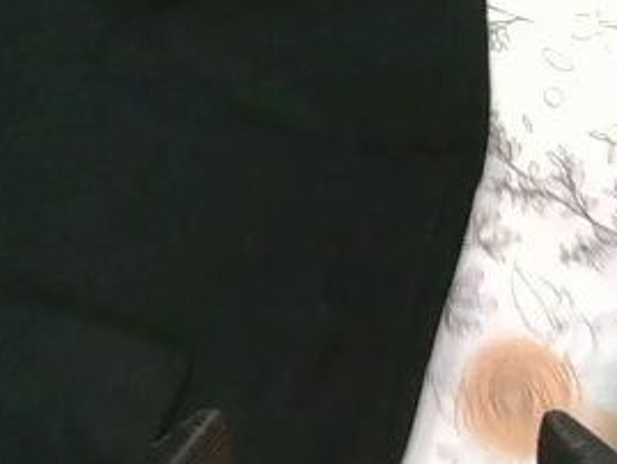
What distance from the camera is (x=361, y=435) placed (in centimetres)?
29.9

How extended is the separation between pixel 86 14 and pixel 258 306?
11.0 cm

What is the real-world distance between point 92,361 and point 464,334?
5.08 inches

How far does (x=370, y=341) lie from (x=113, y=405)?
9.4 centimetres

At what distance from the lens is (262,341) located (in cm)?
30.4

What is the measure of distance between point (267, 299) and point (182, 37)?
0.291 feet

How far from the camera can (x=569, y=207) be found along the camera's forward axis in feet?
0.929

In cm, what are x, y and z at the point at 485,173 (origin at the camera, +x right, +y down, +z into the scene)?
(5.7, -1.8, 28.9)

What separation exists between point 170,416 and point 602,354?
0.485ft

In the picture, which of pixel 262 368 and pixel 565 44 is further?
pixel 262 368

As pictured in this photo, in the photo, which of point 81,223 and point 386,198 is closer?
point 386,198

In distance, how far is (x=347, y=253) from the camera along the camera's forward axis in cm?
29.4

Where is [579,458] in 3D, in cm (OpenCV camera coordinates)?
(3.6, 3.0, 11.7)

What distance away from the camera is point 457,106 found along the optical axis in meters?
0.283

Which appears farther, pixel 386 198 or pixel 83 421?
pixel 83 421

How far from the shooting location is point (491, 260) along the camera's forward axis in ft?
0.950

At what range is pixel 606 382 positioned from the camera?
11.17 inches

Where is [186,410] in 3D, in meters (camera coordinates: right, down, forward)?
(-0.042, 0.062, 0.312)

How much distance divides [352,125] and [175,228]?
6.9 centimetres

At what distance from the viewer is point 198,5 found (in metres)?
0.299

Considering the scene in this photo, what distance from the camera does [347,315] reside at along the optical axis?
0.297 meters
